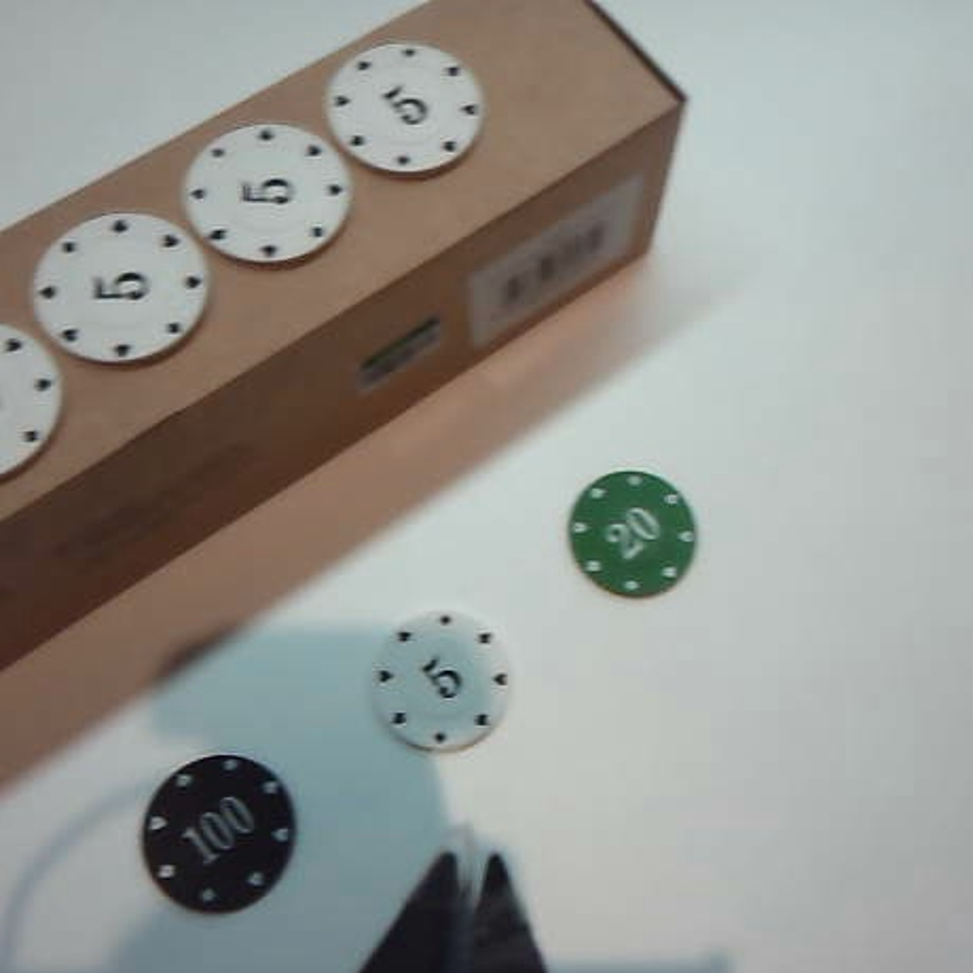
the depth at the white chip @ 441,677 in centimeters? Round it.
27
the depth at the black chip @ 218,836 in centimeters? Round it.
25
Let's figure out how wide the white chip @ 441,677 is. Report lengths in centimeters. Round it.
4
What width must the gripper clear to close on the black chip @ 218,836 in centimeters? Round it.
4
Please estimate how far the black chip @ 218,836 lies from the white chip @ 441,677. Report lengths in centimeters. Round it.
7
